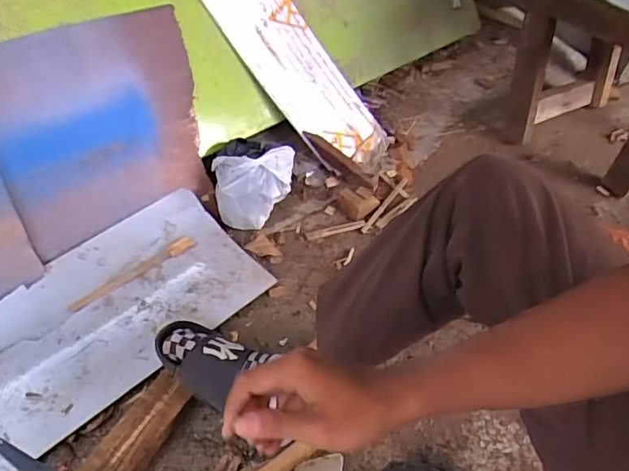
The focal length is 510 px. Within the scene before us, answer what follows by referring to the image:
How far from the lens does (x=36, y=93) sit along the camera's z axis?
0.90 metres

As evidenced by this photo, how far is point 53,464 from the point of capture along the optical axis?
76.2 cm

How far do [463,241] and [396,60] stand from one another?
118.8 cm

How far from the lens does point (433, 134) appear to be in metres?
1.48

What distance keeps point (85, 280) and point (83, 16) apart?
1.676 feet

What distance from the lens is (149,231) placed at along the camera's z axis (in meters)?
1.02

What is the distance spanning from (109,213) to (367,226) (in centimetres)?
54.8

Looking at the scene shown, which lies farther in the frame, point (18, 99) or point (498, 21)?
point (498, 21)

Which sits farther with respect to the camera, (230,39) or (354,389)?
(230,39)

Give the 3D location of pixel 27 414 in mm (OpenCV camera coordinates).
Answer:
(-441, 275, 787)

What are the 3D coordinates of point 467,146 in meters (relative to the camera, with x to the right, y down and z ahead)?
(0.436, -0.255, 1.471)

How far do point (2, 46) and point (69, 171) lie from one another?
0.751ft

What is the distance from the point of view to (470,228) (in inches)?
22.98

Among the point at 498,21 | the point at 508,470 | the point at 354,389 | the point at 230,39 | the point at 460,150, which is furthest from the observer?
the point at 498,21

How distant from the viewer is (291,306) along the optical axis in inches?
38.98

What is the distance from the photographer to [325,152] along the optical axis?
4.122 ft

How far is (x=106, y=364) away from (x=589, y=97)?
5.188ft

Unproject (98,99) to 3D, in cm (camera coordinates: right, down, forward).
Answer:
(-41.2, -26.0, 97.8)

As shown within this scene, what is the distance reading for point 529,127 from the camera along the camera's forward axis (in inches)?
57.97

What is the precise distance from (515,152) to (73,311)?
3.983 feet

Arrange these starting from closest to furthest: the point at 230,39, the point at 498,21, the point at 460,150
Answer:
the point at 230,39 < the point at 460,150 < the point at 498,21

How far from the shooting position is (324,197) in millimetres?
1230

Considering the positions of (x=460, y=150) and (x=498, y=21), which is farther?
(x=498, y=21)
